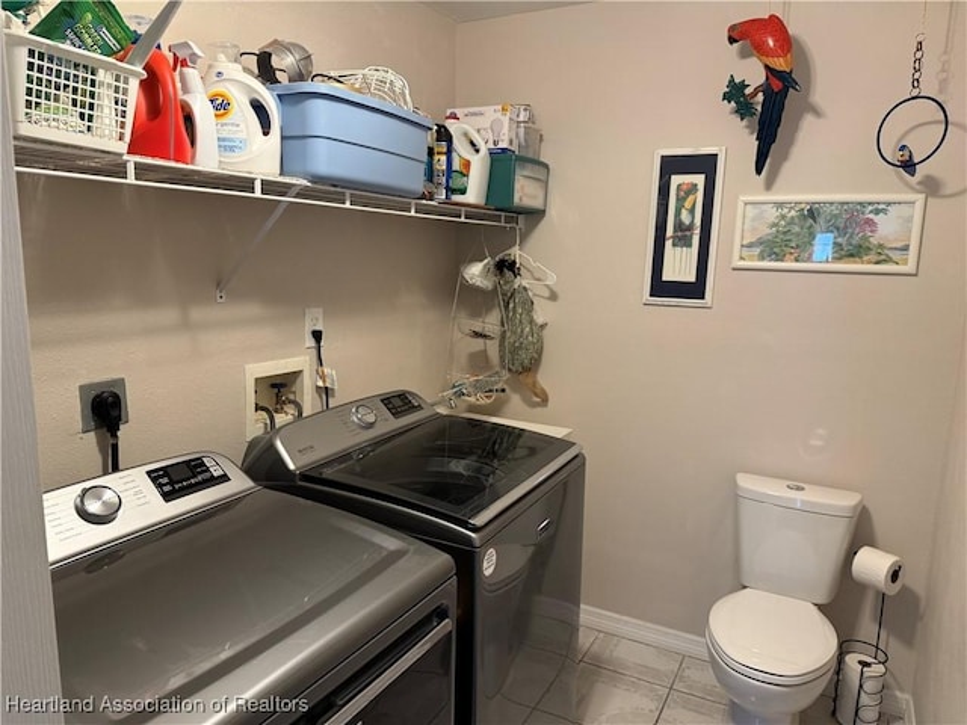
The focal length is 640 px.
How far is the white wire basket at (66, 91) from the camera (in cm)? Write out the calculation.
Endpoints: (4, 44), (143, 74)
Actual span ≈ 21.5 cm
Span in the image = √((143 - 4)² + (74 - 44)²) = 142 px
Distance from the camera = focal length · actual span / span in the image = 640 · 21.5 / 142 = 96.9 cm
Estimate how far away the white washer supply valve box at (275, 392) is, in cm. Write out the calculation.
Endpoints: (307, 355), (247, 440)
Actual span ≈ 30.3 cm
Span in the image = √((307 - 247)² + (440 - 355)²) = 104 px
Distance from the camera = focal length · actual span / span in the image = 640 · 30.3 / 104 = 186.5 cm
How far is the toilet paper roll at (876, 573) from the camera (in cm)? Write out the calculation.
Endpoints: (851, 560), (903, 581)
Actual span ≈ 17.2 cm
Span in the image = √((903 - 851)² + (581 - 560)²) = 56 px
Distance from the camera = focal length · actual span / span in the image = 640 · 17.2 / 56 = 196.6 cm
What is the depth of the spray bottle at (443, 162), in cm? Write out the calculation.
Endpoints: (443, 122), (443, 200)
Actual span ≈ 24.5 cm
Span in the image = 200 - 122 = 78 px
Distance from the camera = focal length · actual span / span in the image = 640 · 24.5 / 78 = 201.0 cm
